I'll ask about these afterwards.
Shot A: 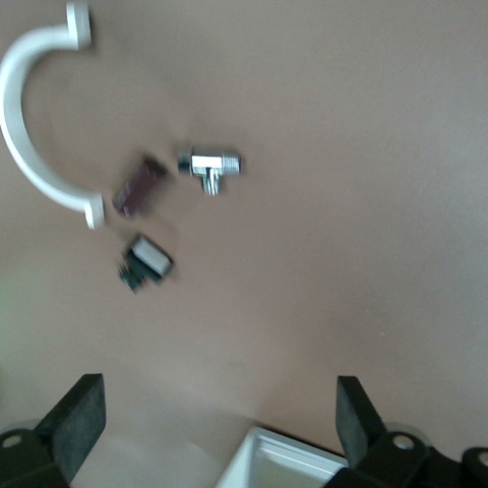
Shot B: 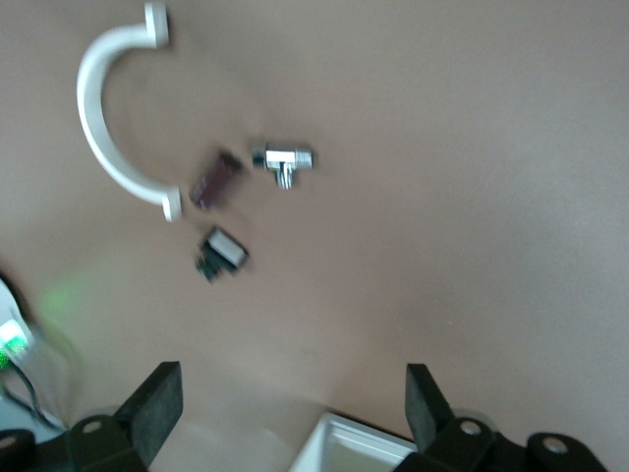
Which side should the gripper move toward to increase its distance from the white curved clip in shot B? right
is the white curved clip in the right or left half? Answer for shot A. left
